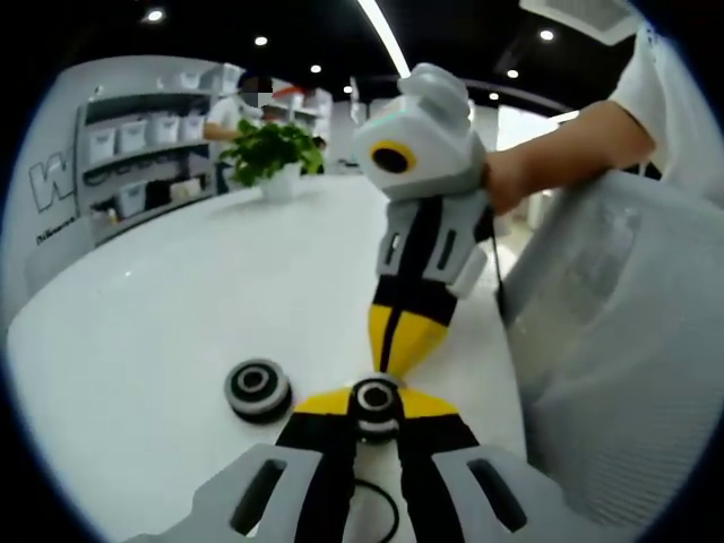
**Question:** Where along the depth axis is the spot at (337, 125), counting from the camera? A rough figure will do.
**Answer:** Somewhere near 425 cm.

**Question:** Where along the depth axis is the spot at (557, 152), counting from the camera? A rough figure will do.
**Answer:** Somewhere near 16 cm.

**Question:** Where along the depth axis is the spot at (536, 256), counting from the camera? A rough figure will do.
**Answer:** Somewhere near 22 cm.

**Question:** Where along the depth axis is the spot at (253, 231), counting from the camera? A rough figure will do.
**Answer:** Somewhere near 45 cm.

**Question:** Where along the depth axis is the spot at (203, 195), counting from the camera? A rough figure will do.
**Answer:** Somewhere near 194 cm.

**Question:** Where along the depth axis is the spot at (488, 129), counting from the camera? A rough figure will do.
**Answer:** Somewhere near 387 cm.

